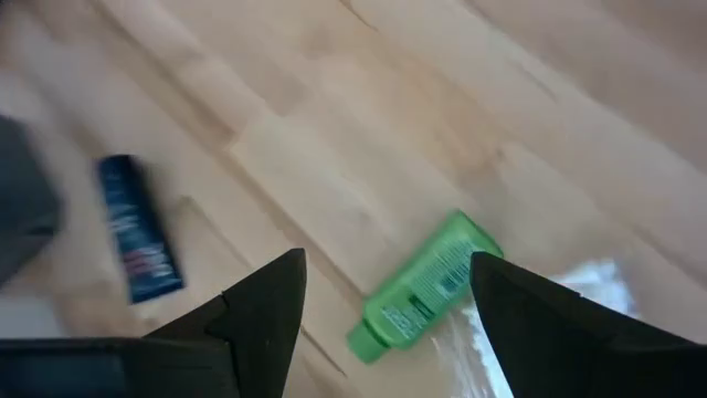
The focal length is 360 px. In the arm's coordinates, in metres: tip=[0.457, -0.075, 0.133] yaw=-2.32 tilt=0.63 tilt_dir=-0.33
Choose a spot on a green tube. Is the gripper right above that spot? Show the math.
Green tube: pixel (424, 289)
Spot straight below the gripper: (422, 272)
Gap right in the picture ≈ 0.001 m
Gap up in the picture ≈ -0.009 m
Picture right, in the arm's axes = (cos(yaw), sin(yaw)) = (cos(-2.32), sin(-2.32)) = (-0.681, -0.732)
Picture up, in the arm's axes = (-sin(yaw), cos(yaw)) = (0.732, -0.681)
Move = gap right × picture right + gap up × picture up = 0.001 × (-0.681, -0.732) + (-0.009) × (0.732, -0.681) = (-0.007, 0.005) m
Goal = tip + move = (0.457, -0.075) + (-0.007, 0.005) = (0.450, -0.070) m
Length of the move = √((-0.007)² + 0.005²) = 0.009 m
Lined up (within 0.02 m)? 0.009 < 0.02, so yes
